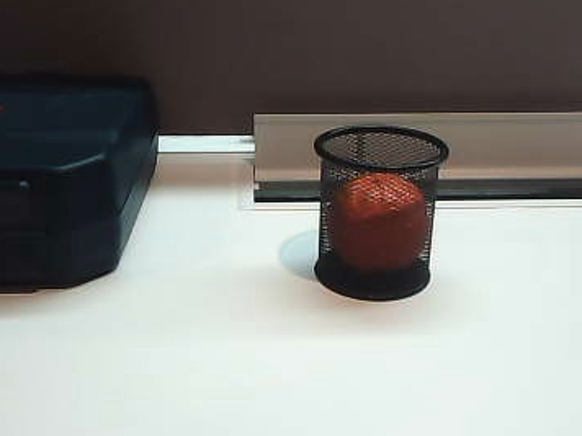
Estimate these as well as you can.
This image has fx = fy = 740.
Prompt: Based on this photo, what's the distance between the surface at (90, 302) and the surface at (456, 275) in m? Number only.
Response: 0.251

Prompt: Between the surface at (479, 57) and the surface at (228, 355), what's the distance in m? Number only.
Response: 0.444

Prompt: Which has more distance from the camera: the surface at (331, 208) or the surface at (479, 57)?
Response: surface at (479, 57)

